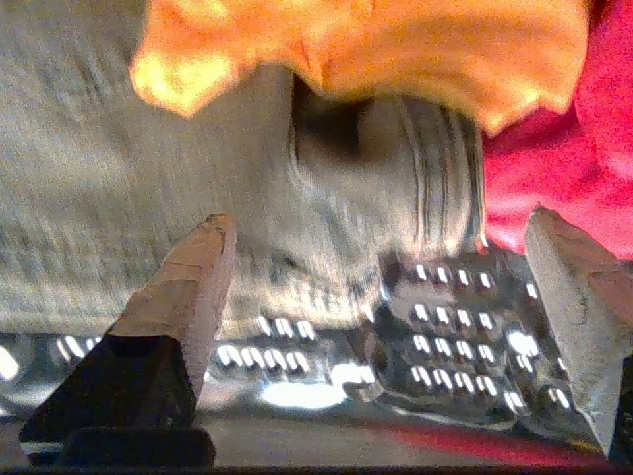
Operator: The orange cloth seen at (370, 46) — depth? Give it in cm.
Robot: Its depth is about 14.7 centimeters.
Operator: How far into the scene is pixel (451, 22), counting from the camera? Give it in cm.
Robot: Roughly 13.7 centimeters from the viewpoint.
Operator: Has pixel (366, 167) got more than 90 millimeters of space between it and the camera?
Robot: Yes.
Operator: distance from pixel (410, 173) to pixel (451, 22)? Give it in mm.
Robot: That's roughly 51 millimeters.
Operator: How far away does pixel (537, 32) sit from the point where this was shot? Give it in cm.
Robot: Close to 13.4 centimeters.
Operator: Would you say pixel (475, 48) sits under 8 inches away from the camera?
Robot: Yes.
